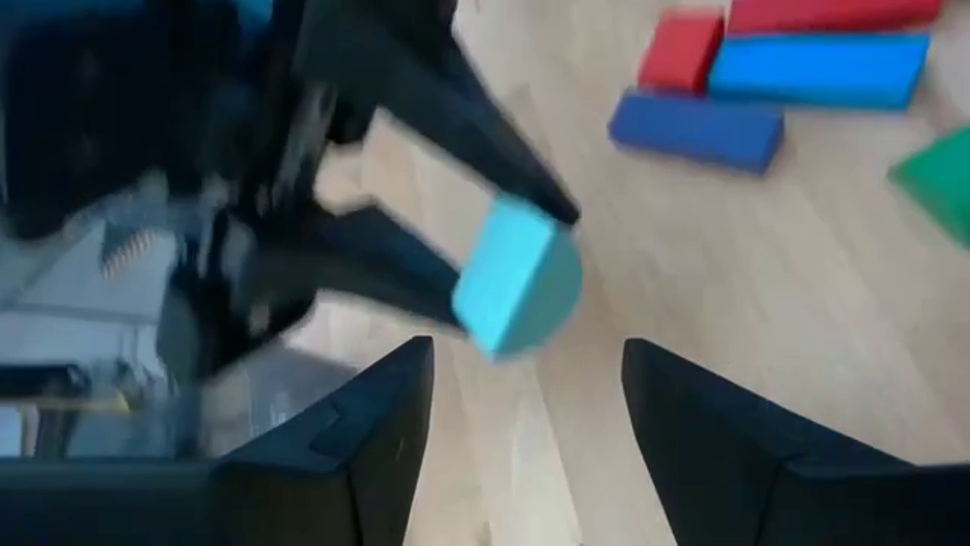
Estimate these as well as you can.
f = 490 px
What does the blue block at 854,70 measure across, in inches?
Somewhere near 1.2 inches.
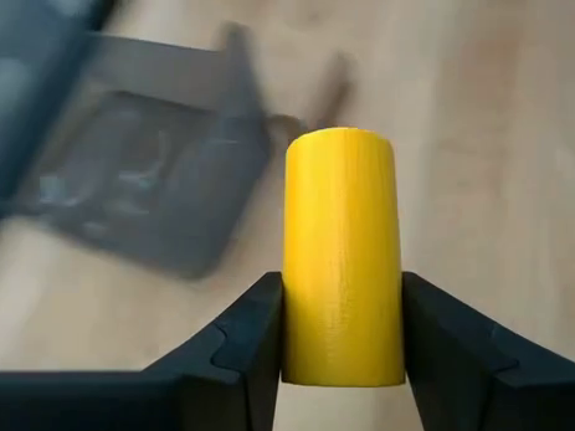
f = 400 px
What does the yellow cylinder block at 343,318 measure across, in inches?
Somewhere near 1.1 inches.
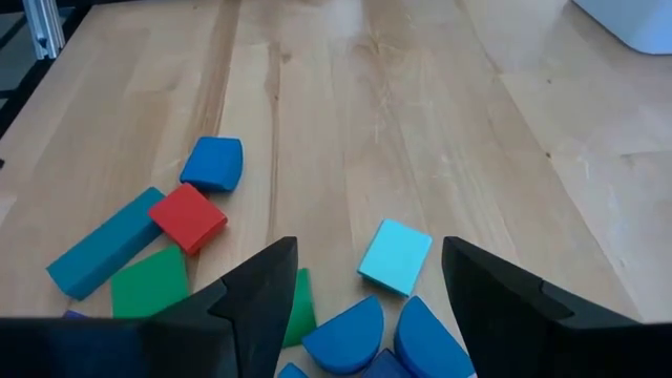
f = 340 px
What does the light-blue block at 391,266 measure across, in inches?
Somewhere near 1.2 inches.
